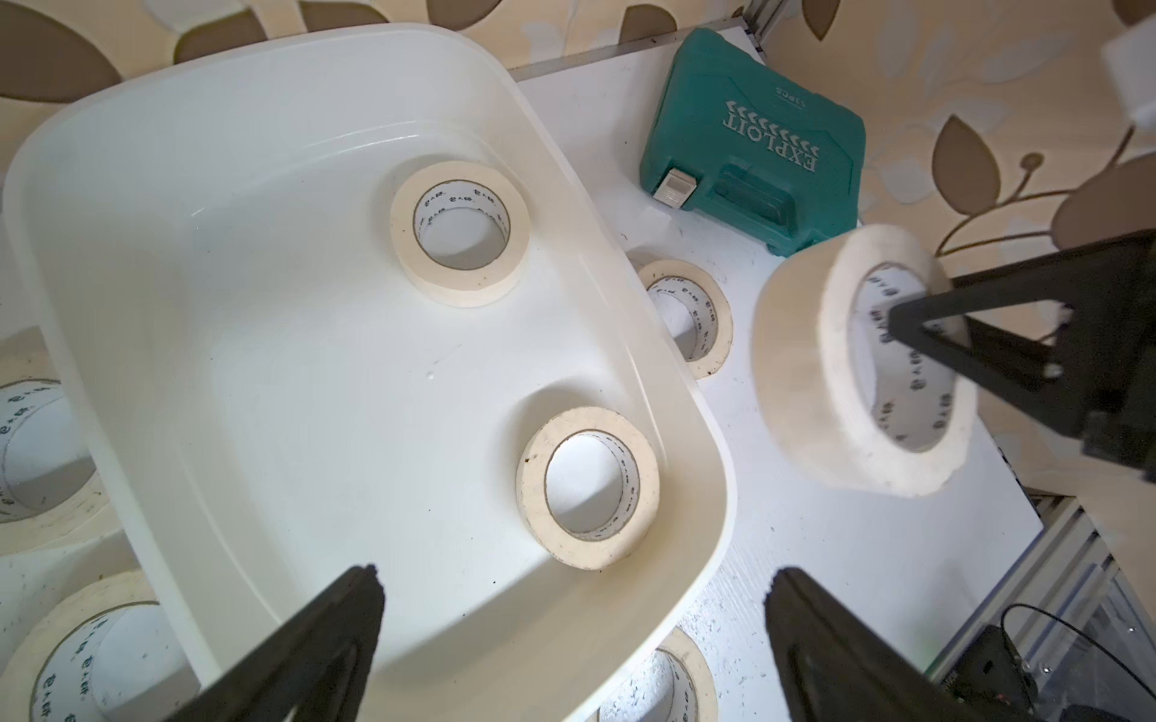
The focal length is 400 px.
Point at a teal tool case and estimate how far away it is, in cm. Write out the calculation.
Pixel: (752, 156)
Edge pixels: (660, 104), (858, 194)
Apparent size = sqrt((858 - 660)**2 + (194 - 104)**2) = 217 px
True size ~ 23.6 cm
Depth = focal length * true size / apparent size = 400 * 23.6 / 217 = 43.5 cm
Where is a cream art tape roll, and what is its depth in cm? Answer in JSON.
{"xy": [885, 452], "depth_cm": 17.0}
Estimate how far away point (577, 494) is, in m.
0.35
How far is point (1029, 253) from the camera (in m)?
0.44
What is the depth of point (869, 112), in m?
0.53
